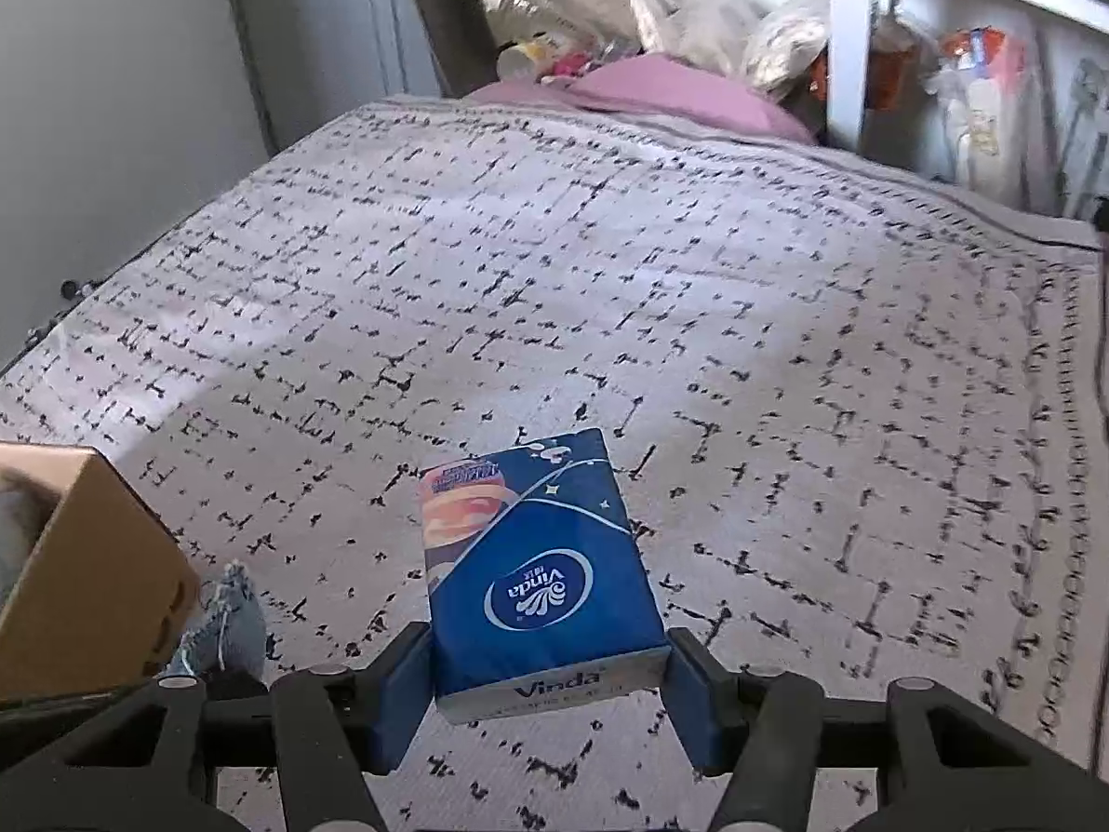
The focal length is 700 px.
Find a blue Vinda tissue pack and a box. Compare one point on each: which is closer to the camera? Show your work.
Blue Vinda tissue pack: at (541, 598), depth ~ 13.6 cm
Box: at (107, 590), depth ~ 23.3 cm
Comparison: 13.6 < 23.3
Answer: blue Vinda tissue pack
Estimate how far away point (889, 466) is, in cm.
30.5
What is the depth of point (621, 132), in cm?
56.9
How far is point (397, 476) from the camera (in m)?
0.325
